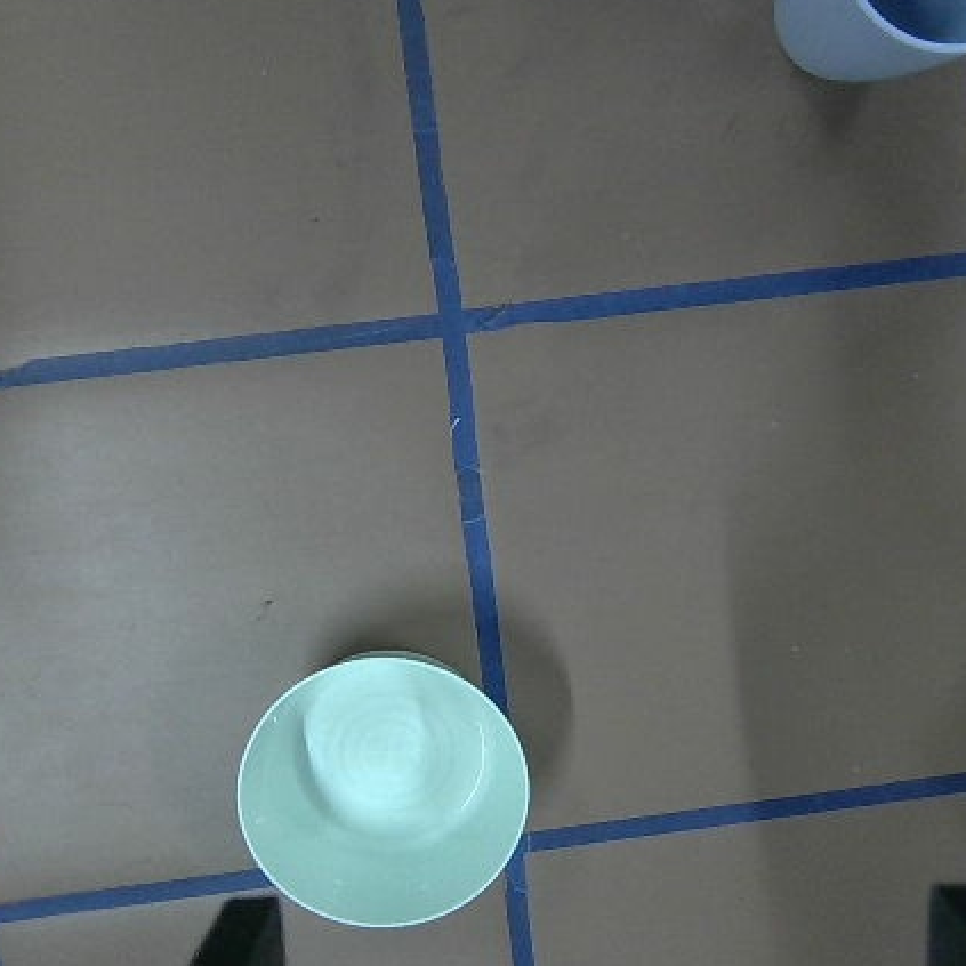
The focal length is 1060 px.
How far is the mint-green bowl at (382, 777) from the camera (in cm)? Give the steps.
True span ≈ 11.7 cm
Opposite edges: (284, 694), (480, 890)
Span in pixels = √((480 - 284)² + (890 - 694)²) = 277 px
Depth = focal length × true span / span in pixels = 1060 × 11.7 / 277 = 44.8 cm
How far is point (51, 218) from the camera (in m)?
0.418
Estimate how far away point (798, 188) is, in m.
0.436
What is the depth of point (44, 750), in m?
0.463
